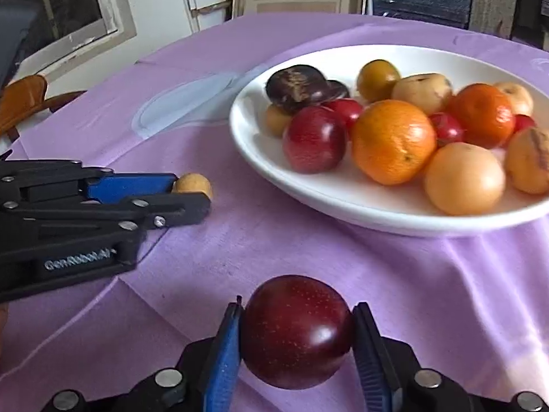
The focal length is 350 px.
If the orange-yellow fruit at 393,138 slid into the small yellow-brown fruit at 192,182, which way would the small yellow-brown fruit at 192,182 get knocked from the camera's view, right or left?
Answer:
Left
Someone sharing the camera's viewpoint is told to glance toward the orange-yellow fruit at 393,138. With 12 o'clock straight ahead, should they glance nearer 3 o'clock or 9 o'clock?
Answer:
3 o'clock
